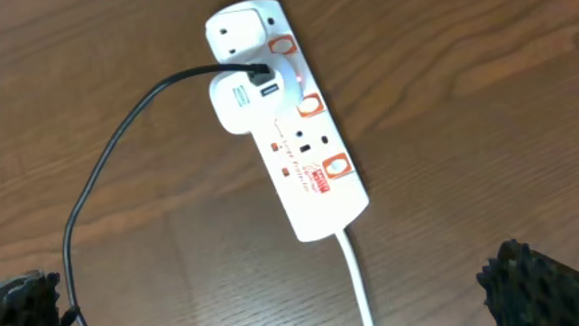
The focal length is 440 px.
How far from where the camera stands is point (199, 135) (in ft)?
1.271

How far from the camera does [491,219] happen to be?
0.367 metres

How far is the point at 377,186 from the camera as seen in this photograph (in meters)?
0.375

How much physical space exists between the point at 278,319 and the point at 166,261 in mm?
112

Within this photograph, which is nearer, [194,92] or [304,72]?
[304,72]

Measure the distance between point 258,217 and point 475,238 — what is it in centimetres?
17.9

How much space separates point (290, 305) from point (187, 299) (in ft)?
0.302

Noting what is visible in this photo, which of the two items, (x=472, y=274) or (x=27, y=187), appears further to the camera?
(x=27, y=187)

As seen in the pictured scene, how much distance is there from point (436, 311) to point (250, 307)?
154mm

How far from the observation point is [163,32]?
0.389 meters

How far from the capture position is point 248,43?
352mm

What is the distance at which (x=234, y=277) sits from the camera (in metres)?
0.386

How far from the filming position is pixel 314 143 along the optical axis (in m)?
0.355

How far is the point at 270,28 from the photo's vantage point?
13.99 inches

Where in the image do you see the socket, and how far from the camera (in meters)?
(294, 144), 0.355 meters

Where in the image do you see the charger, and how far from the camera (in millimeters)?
[250,98], 327 millimeters

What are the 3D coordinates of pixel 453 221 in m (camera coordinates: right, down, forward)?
(0.134, 0.047, 0.370)

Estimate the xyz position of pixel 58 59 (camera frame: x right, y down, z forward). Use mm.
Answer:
(-224, -100, 398)
